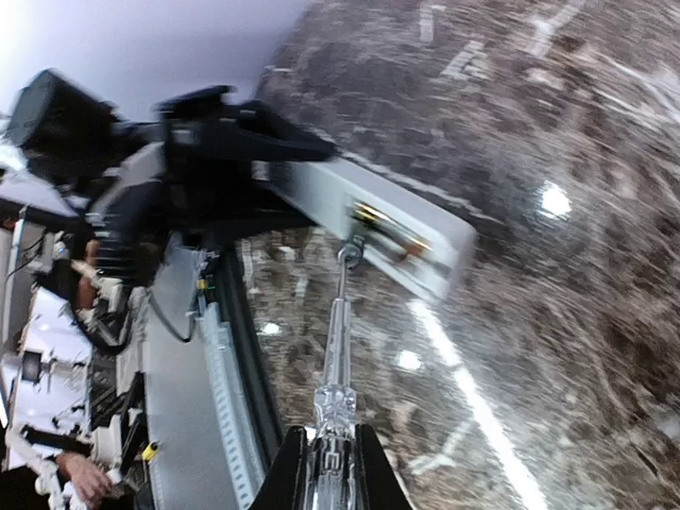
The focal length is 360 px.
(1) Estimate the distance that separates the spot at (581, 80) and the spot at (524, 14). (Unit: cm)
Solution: 8.0 cm
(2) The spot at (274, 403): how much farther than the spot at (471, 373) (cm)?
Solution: 13.8 cm
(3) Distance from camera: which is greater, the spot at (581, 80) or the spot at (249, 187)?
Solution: the spot at (249, 187)
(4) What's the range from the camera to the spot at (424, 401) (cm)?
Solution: 20.0 cm
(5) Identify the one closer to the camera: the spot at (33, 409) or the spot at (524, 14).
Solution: the spot at (524, 14)
